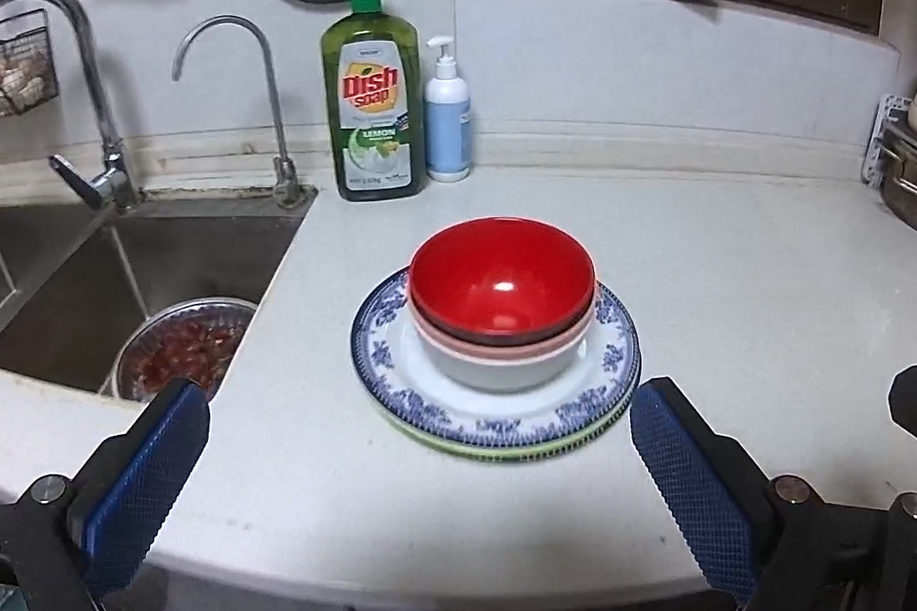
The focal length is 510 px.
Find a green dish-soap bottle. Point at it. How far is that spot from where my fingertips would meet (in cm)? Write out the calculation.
Where the fingertips would meet: pixel (418, 368), depth ≈ 13.1 cm
Green dish-soap bottle: pixel (372, 65), depth ≈ 53.8 cm
Ahead = object depth - fingertip depth = 53.8 - 13.1 = 40.7 cm
Right of the fingertips ≈ -5.1 cm
Down from the fingertips ≈ -22.0 cm
Distance = √(ahead² + right² + down²) = √(40.7² + (-5.1)² + (-22.0)²) = 46.5 cm
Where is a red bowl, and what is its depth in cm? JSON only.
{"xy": [488, 280], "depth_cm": 38.0}
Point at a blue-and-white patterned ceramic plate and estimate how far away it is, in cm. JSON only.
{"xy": [548, 419], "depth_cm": 31.0}
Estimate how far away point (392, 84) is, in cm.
55.2
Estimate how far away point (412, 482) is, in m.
0.299
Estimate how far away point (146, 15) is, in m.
0.629
